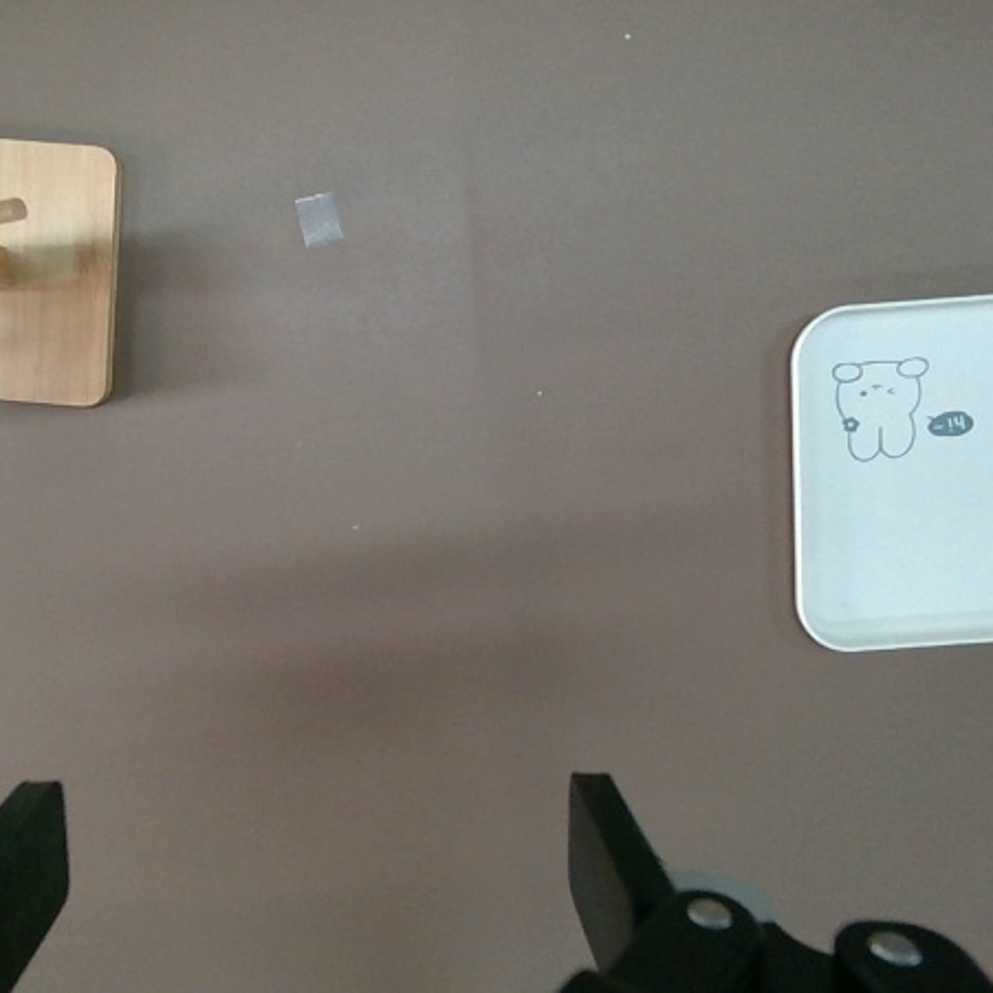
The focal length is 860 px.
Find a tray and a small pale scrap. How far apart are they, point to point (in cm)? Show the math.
Tray: pixel (934, 404), depth ≈ 53.1 cm
Small pale scrap: pixel (318, 216), depth ≈ 52.8 cm
Difference in the image plane ≈ 40.4 cm
Depth difference = 53.1 - 52.8 = 0.3 cm
Total distance = √(difference in the image plane² + depth difference²) = √(40.4² + 0.3²) = 40.4 cm
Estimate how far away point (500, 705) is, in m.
0.559
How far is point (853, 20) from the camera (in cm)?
51.0
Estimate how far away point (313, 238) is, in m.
0.530
